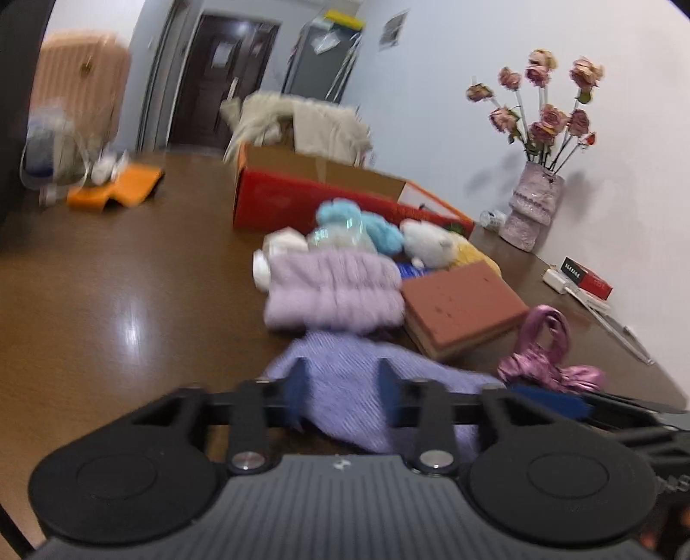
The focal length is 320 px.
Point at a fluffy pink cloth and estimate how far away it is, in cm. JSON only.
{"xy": [329, 288], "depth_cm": 21.7}
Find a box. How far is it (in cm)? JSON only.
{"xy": [283, 185], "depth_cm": 32.8}
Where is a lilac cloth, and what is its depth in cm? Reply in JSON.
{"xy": [343, 405], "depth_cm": 15.7}
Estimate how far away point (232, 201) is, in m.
0.420
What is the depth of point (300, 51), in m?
2.381
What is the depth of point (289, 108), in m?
1.070
